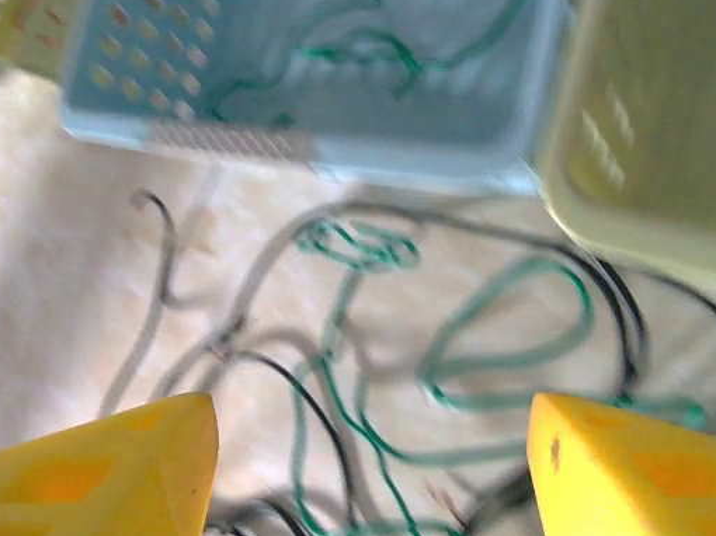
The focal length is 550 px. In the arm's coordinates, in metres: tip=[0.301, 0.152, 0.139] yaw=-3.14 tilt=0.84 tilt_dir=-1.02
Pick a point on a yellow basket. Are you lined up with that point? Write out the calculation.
Yellow basket: pixel (680, 163)
Where the gripper would land, going straight down: (547, 380)
Gap right in the image ~ 0.051 m
Gap up in the image ~ 0.074 m
Image right, in the arm's axes = (cos(yaw), sin(yaw)) = (cos(-3.14), sin(-3.14)) = (-1.000, -0.002)
Image up, in the arm's axes = (-sin(yaw), cos(yaw)) = (0.002, -1.000)
Move = gap right * image right + gap up * image up = 0.051 * (-1.000, -0.002) + 0.074 * (0.002, -1.000) = (-0.051, -0.074) m
New position = tip + move = (0.301, 0.152) + (-0.051, -0.074) = (0.250, 0.078) m
Length of the move = sqrt((-0.051)**2 + (-0.074)**2) = 0.090 m
Lined up (within 0.02 m)? 0.090 >= 0.02, so no
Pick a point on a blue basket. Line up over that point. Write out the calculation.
Blue basket: pixel (195, 55)
Where the gripper would land, going straight down: (547, 380)
Gap right in the image ~ -0.161 m
Gap up in the image ~ 0.161 m
Image right, in the arm's axes = (cos(yaw), sin(yaw)) = (cos(-3.14), sin(-3.14)) = (-1.000, -0.002)
Image up, in the arm's axes = (-sin(yaw), cos(yaw)) = (0.002, -1.000)
Move = gap right * image right + gap up * image up = -0.161 * (-1.000, -0.002) + 0.161 * (0.002, -1.000) = (0.161, -0.161) m
New position = tip + move = (0.301, 0.152) + (0.161, -0.161) = (0.462, -0.009) m
Length of the move = sqrt(0.161**2 + (-0.161)**2) = 0.228 m
Lined up before the move (within 0.02 m)? 0.228 >= 0.02, so no
